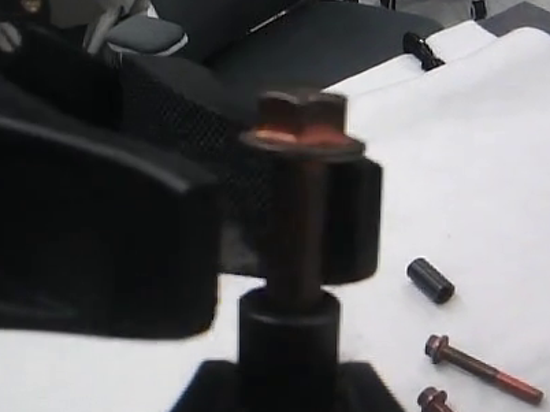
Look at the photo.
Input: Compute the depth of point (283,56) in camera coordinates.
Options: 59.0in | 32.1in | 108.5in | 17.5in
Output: 59.0in
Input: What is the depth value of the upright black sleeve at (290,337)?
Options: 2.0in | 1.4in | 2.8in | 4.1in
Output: 4.1in
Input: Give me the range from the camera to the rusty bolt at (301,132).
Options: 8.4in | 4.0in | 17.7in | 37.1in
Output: 4.0in
